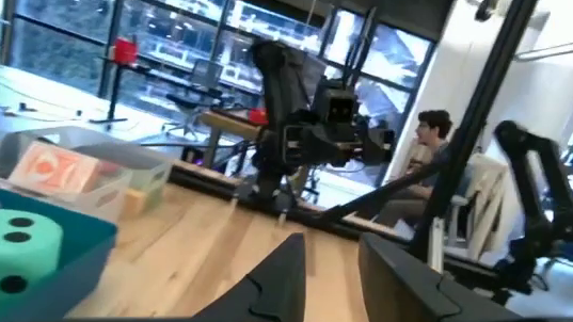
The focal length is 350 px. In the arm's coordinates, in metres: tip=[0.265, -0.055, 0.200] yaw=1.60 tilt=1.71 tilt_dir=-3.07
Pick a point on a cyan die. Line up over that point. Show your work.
Cyan die: at (5, 258)
Spot straight below the gripper: below the picture
Offset right in the picture ≈ -0.198 m
Offset up in the picture ≈ 0.131 m
Picture right, in the arm's axes = (cos(yaw), sin(yaw)) = (cos(1.60), sin(1.60)) = (-0.029, 1.000)
Picture up, in the arm's axes = (-sin(yaw), cos(yaw)) = (-1.000, -0.029)
Move = offset right * picture right + offset up * picture up = -0.198 * (-0.029, 1.000) + 0.131 * (-1.000, -0.029) = (-0.125, -0.202) m
Target = tip + move = (0.265, -0.055) + (-0.125, -0.202) = (0.140, -0.257) m
Distance to move = sqrt((-0.125)^2 + (-0.202)^2) = 0.238 m
Already lined up (within 0.02 m)? 0.238 >= 0.02, so no
